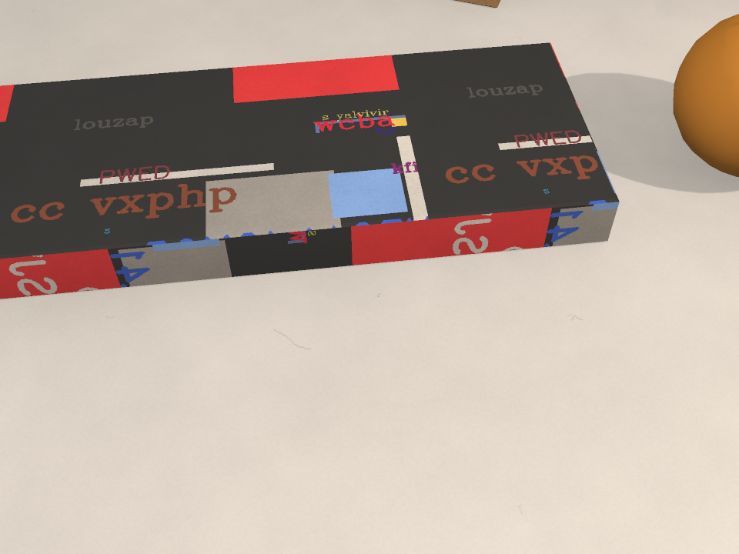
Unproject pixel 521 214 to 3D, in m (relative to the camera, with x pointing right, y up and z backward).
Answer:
(0.049, 0.020, -0.281)

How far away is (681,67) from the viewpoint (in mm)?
306

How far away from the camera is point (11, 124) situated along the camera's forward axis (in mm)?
308

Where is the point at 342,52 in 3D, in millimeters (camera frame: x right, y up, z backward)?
(-12, 96, -369)

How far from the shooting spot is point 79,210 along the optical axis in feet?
0.918

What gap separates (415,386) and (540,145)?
99mm

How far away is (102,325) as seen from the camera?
0.275m

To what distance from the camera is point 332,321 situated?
27.6 cm

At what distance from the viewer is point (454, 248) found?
289 millimetres

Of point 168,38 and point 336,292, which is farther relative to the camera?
point 168,38

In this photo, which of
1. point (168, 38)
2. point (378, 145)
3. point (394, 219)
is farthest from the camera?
point (168, 38)

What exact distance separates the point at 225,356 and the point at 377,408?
0.166ft

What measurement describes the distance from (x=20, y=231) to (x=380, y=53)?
0.170 meters

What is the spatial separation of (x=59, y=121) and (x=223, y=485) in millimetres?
150

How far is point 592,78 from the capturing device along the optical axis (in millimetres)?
356

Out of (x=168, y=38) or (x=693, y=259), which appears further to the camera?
(x=168, y=38)

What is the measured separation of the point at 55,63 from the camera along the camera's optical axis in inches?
14.38

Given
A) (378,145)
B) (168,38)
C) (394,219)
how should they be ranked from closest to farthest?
(394,219) < (378,145) < (168,38)

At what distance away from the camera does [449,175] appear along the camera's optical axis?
0.289 m

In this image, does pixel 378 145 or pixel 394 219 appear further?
pixel 378 145

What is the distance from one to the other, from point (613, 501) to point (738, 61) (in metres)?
0.150

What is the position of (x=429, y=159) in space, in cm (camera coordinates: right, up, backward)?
(2.1, 4.0, -29.4)

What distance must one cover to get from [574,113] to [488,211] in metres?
0.060
